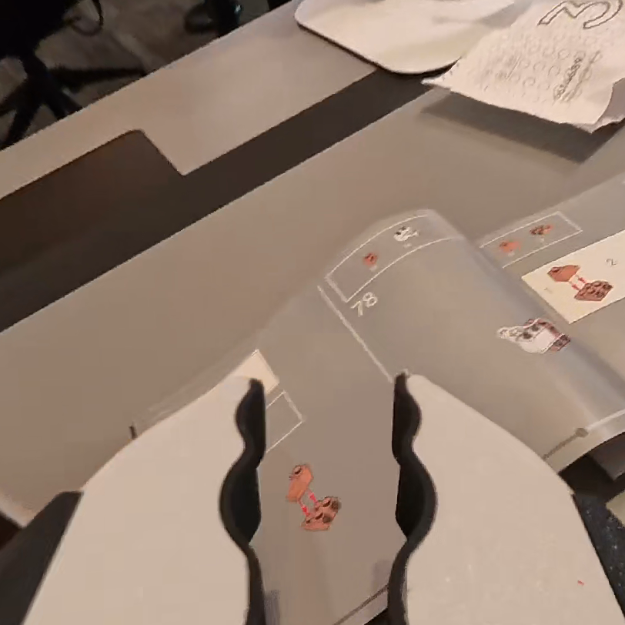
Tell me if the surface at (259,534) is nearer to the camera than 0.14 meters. No.
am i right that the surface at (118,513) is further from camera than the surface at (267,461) No.
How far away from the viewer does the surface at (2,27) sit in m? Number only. 1.585
